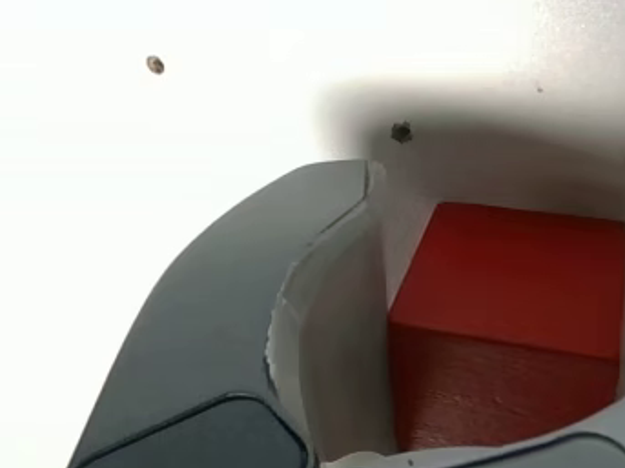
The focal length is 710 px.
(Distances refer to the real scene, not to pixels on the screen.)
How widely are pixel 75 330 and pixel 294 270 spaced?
0.545 ft

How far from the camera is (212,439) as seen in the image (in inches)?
2.83

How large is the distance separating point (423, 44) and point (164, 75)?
0.201 ft

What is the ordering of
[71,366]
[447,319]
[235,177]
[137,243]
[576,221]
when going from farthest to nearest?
[71,366], [137,243], [235,177], [576,221], [447,319]

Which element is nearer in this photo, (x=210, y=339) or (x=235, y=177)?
(x=210, y=339)

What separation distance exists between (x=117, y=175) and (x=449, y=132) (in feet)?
0.295

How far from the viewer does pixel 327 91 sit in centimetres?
14.9

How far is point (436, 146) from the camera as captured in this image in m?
0.147

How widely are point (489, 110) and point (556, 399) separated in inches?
2.25

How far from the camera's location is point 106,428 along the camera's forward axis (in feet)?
0.250

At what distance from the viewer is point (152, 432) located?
7.5cm

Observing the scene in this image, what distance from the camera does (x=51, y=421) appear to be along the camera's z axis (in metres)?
0.281

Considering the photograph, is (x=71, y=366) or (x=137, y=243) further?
(x=71, y=366)

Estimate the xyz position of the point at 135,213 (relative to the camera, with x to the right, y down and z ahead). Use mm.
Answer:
(-46, -5, 194)

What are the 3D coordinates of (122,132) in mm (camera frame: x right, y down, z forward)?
(-46, -25, 179)

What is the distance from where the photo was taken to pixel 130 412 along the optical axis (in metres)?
0.077

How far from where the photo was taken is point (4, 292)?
0.240 meters

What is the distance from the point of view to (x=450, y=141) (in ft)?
0.475

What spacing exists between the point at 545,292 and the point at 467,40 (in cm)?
4.9

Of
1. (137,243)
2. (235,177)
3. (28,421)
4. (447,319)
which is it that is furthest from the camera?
(28,421)

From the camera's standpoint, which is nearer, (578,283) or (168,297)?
(168,297)

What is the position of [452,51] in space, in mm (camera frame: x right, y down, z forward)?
(27, -35, 133)
